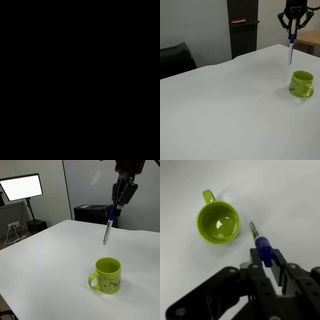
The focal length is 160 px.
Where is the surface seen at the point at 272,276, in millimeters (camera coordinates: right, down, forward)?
(81, 92, 410)

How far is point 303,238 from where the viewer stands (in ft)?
1.345

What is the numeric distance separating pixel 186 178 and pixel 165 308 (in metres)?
0.341

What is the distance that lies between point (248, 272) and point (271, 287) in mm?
32

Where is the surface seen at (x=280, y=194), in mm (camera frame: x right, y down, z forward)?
(101, -114, 407)

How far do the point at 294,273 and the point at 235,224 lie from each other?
283 millimetres

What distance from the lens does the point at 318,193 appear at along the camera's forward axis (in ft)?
1.329

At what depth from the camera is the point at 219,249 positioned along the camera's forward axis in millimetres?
416

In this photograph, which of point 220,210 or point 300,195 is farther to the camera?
point 300,195

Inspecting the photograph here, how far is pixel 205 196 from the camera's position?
33.9 cm

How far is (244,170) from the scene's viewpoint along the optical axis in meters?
0.406

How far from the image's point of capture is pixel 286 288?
127 millimetres

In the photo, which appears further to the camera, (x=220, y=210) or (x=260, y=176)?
(x=260, y=176)

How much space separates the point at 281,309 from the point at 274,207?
0.358 m

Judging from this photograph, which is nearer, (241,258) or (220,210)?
(220,210)

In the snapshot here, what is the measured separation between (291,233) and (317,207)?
90mm

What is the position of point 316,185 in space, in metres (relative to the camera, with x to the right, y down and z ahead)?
(0.187, -0.135, 0.404)

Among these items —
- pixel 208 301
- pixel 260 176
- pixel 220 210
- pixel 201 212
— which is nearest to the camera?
pixel 208 301

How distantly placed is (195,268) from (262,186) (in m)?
0.268

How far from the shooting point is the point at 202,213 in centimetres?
32.4

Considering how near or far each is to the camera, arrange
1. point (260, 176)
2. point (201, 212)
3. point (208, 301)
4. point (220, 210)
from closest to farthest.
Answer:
point (208, 301), point (201, 212), point (220, 210), point (260, 176)

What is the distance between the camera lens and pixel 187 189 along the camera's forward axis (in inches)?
16.15

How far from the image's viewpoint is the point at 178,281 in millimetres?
421
